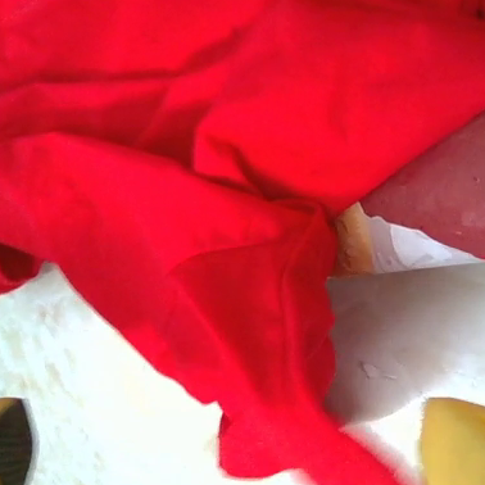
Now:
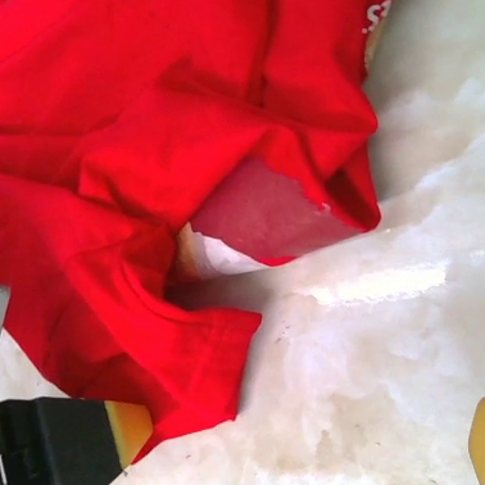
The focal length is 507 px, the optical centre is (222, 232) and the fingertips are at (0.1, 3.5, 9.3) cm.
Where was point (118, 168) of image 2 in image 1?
[252, 134]
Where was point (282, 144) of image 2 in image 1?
out of view
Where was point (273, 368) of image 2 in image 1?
out of view
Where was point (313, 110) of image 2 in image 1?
out of view
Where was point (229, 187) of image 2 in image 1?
[444, 155]
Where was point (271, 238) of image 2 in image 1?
out of view
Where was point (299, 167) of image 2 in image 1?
out of view
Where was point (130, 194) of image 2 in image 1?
[268, 168]
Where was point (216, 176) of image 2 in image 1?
[425, 141]
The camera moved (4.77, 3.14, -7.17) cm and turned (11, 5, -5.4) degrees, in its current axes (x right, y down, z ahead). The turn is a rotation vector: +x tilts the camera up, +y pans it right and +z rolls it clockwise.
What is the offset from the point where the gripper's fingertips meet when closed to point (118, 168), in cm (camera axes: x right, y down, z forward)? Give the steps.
In image 1: (252, 134)
Lens distortion: small
Without the rotation = (252, 134) rotated by (-11, -5, 5.4) degrees = (212, 234)
Disparity in x = 212 - 118 = 94 px
Pixels from centre = 212 - 222 = -10 px
Depth = (focal length * move right - pixels from centre * move ahead) / disparity = (507 * 4.77 - (-10) * (-7.17)) / 94 = (2418.39 - 71.7) / 94 = 2346.69 / 94 = 25.0 cm
Right of the camera = (x - centre x) * depth / focal length = (118 - 222) * 25.0 / 507 = -5.1 cm
Down from the camera = (y - centre y) * depth / focal length = (168 - 232) * 25.0 / 507 = -3.2 cm
Offset = (right, down, depth) - fingertips = (-5.1, -3.2, 25.0) - (0.1, 3.5, 9.3) = (-5.2, -6.7, 15.7) cm
Would the fingertips close on that exact spot? no
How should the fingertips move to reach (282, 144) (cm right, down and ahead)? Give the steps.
In image 1: out of view, so can't triangulate
Depth ~ 19.7 cm
Right of the camera = (x - centre x) * depth / focal length = (282 - 222) * 19.7 / 507 = 2.3 cm
Down from the camera = (y - centre y) * depth / focal length = (144 - 232) * 19.7 / 507 = -3.4 cm
Offset = (right, down, depth) - fingertips = (2.3, -3.4, 19.7) - (0.1, 3.5, 9.3) = (2.2, -6.9, 10.4) cm
Would the fingertips close on that exact spot? no
